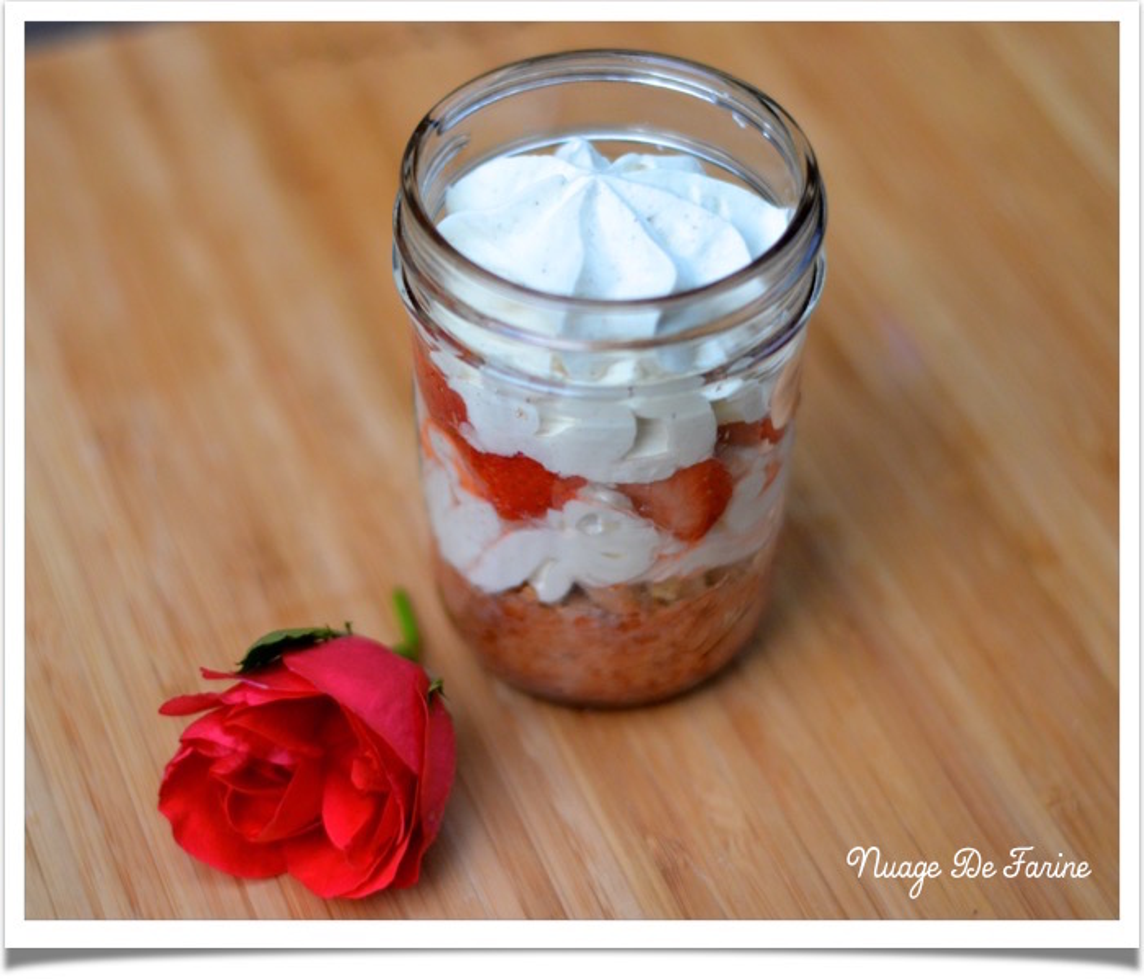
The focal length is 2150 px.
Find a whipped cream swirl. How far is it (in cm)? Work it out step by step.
Pixel: (605, 221)
Opposite edges: (445, 218), (782, 231)
Size in pixels = sqrt((782 - 445)**2 + (231 - 218)**2) = 337 px
True size ~ 5.8 cm
Distance from the camera = focal length * true size / size in pixels = 2150 * 5.8 / 337 = 37.0 cm
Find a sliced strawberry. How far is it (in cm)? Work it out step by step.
Pixel: (517, 482)
Opposite edges: (464, 464), (567, 500)
Size in pixels = sqrt((567 - 464)**2 + (500 - 464)**2) = 109 px
True size ~ 1.9 cm
Distance from the camera = focal length * true size / size in pixels = 2150 * 1.9 / 109 = 37.5 cm
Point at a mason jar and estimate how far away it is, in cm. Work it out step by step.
Pixel: (610, 389)
Opposite edges: (600, 703), (615, 51)
Size in pixels = sqrt((615 - 600)**2 + (703 - 51)**2) = 652 px
True size ~ 11.6 cm
Distance from the camera = focal length * true size / size in pixels = 2150 * 11.6 / 652 = 38.3 cm
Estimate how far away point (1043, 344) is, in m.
0.48
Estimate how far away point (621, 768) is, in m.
0.42
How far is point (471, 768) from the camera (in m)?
0.42
